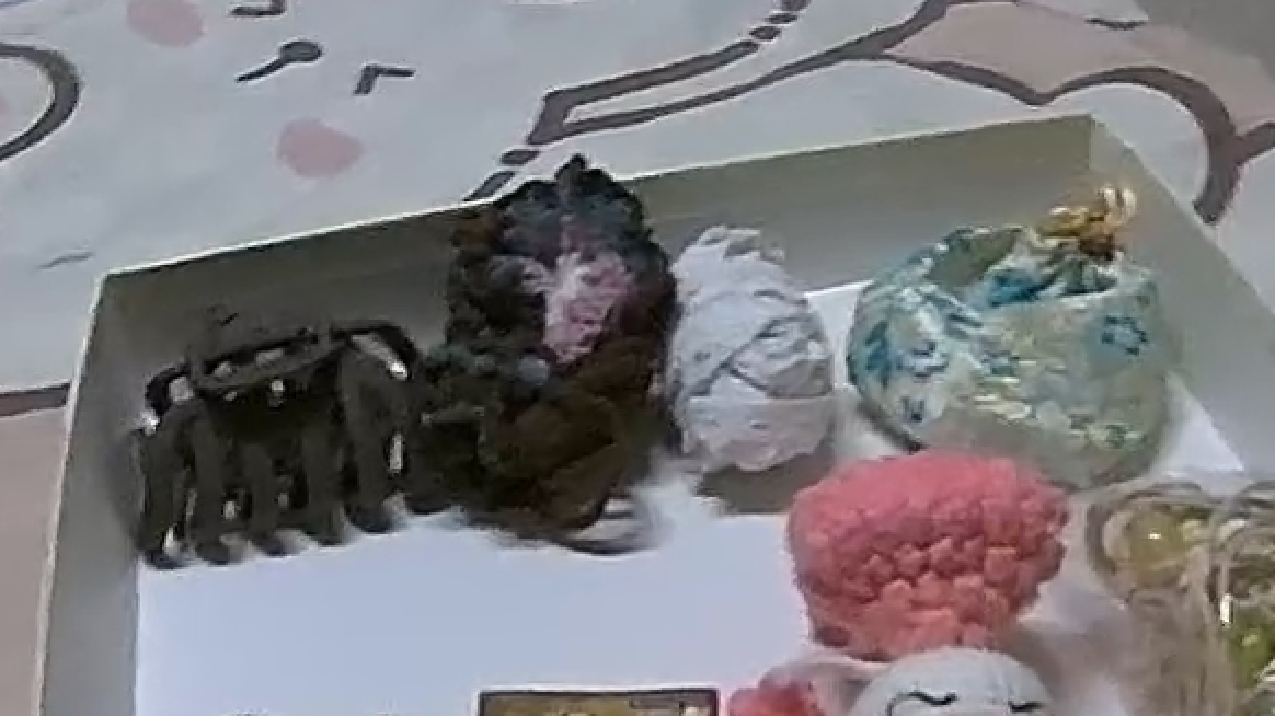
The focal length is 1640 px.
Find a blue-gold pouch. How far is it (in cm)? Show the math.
Pixel: (1017, 355)
Opposite edges: (857, 406), (1167, 325)
Size in pixels = √((1167 - 857)² + (406 - 325)²) = 320 px
Real size ≈ 9.0 cm
Distance = focal length · real size / size in pixels = 1640 · 9.0 / 320 = 46.1 cm
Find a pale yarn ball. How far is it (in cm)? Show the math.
Pixel: (754, 355)
Opposite edges: (670, 354), (832, 348)
Size in pixels = √((832 - 670)² + (354 - 348)²) = 162 px
Real size ≈ 4.3 cm
Distance = focal length · real size / size in pixels = 1640 · 4.3 / 162 = 43.5 cm
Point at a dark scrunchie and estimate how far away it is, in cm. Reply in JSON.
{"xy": [557, 355], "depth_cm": 42.2}
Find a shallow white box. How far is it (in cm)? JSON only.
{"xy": [86, 509], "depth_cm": 38.9}
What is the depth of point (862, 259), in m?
0.513
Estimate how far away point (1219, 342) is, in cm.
45.1
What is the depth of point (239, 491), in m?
0.416
